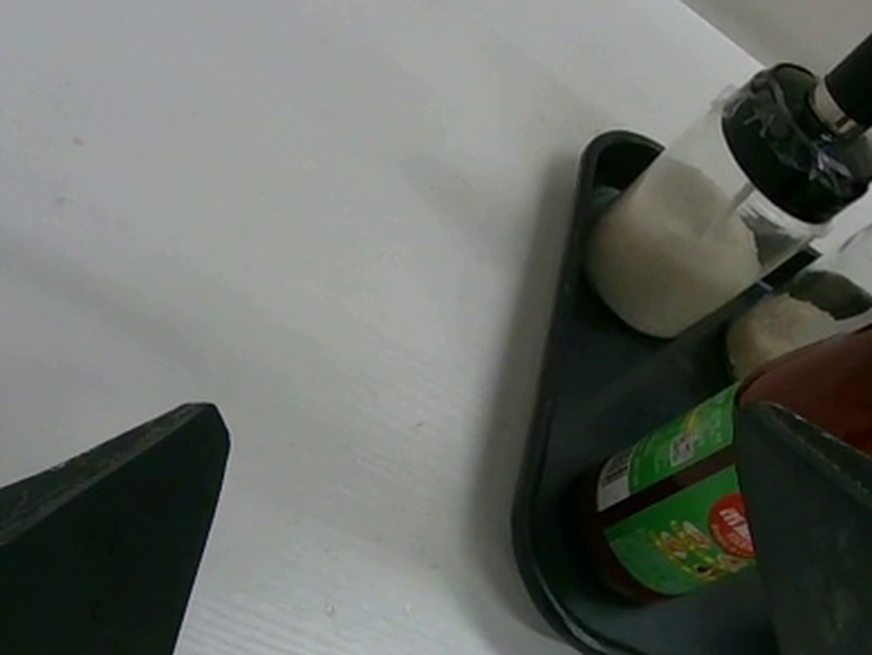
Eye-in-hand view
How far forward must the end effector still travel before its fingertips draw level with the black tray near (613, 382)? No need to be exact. 0.12 m forward.
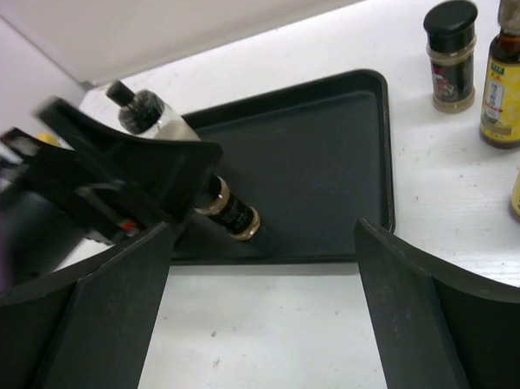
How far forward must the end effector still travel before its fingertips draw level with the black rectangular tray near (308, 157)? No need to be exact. 0.20 m forward.
